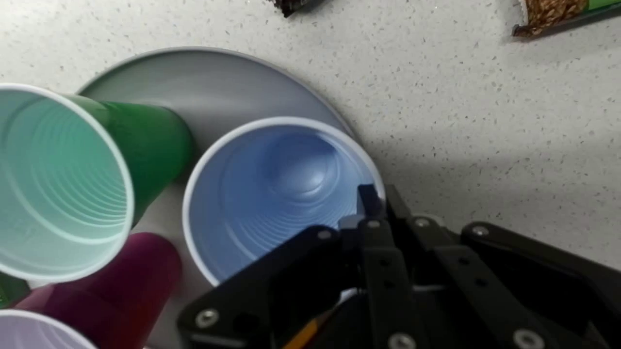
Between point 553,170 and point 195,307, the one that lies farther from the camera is point 553,170.
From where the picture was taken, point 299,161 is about 24.5 cm away.
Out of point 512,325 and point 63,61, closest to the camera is point 512,325.
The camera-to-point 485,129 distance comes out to 26.4 cm.
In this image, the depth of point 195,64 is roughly 25.5 cm.
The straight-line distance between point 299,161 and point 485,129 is 14.1 cm.
